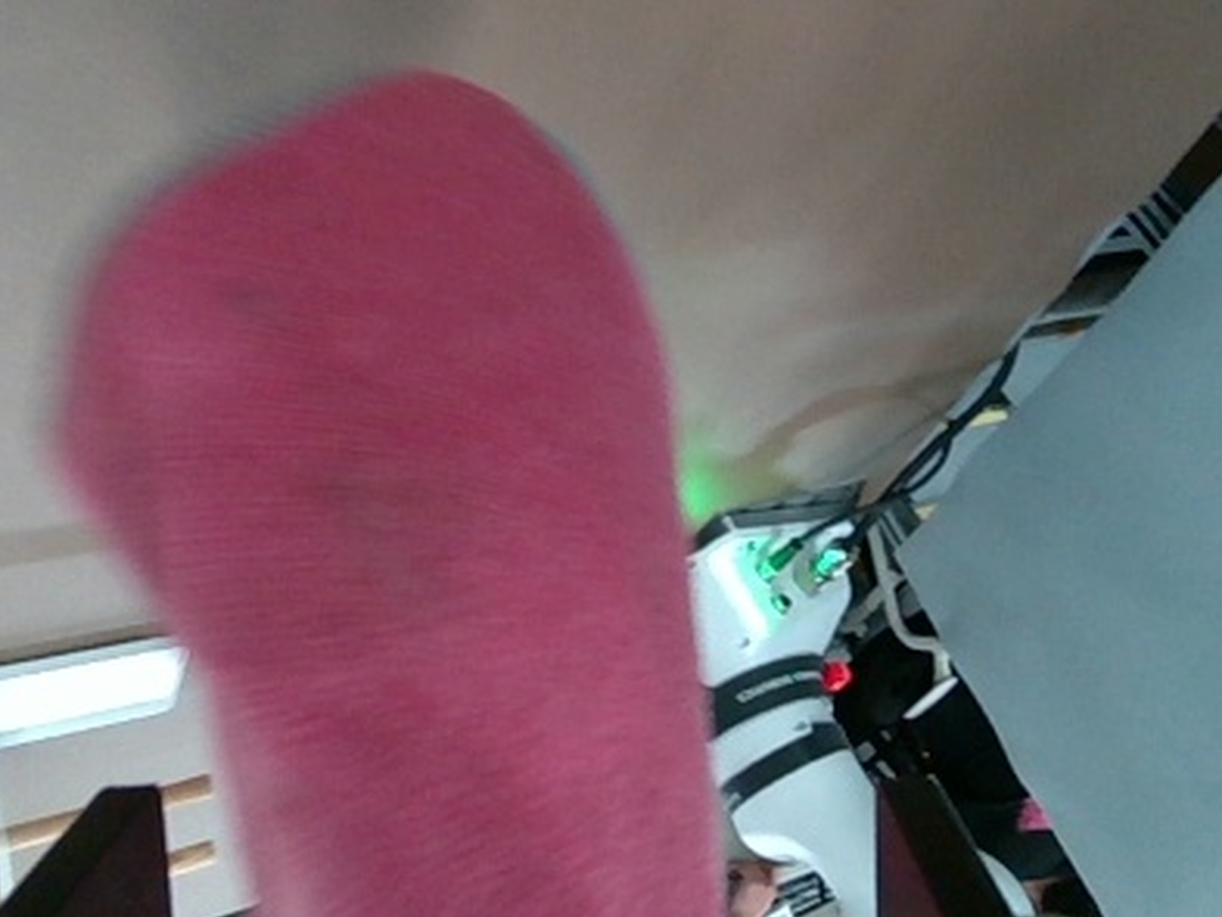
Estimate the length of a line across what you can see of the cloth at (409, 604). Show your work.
Actual size ≈ 9.8 cm
Edges: (174, 632), (684, 572)
Apparent size = sqrt((684 - 174)^2 + (632 - 572)^2) = 514 px
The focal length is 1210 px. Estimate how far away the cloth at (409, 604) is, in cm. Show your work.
Distance from the camera = focal length * actual size / apparent size = 1210 * 9.8 / 514 = 23.1 cm
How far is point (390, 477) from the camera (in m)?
0.222
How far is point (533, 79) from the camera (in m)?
0.505
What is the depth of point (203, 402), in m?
0.224
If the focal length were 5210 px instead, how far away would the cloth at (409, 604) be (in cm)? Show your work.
Distance from the camera = focal length * actual size / apparent size = 5210 * 9.8 / 514 = 99.3 cm
